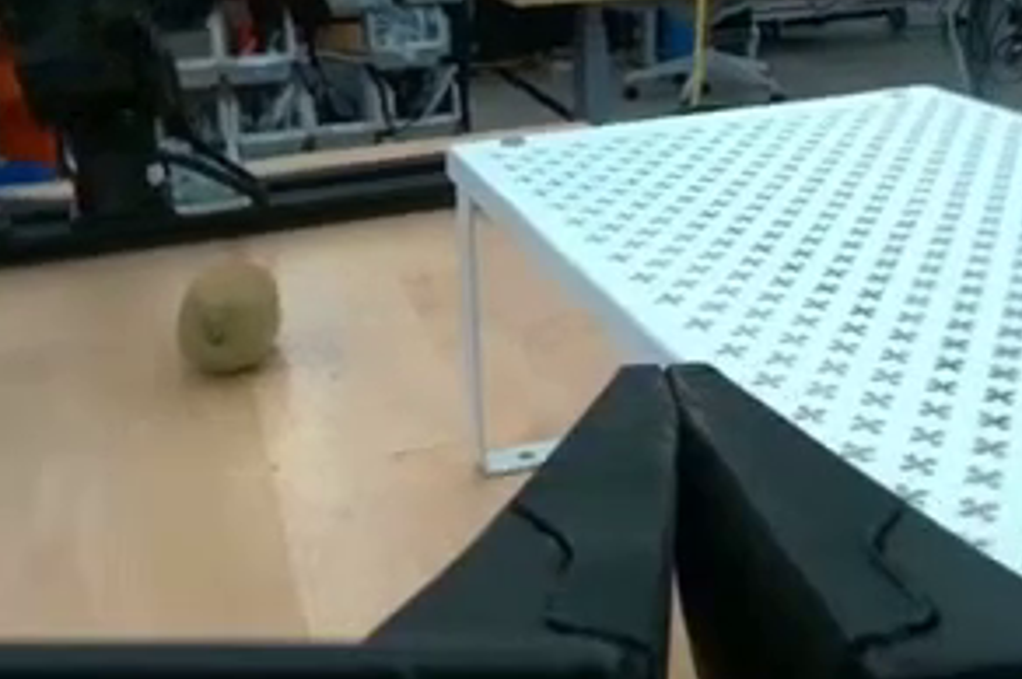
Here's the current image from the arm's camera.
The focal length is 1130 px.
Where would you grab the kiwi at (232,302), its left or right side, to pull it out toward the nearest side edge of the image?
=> left
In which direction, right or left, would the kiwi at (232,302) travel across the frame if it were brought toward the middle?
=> right
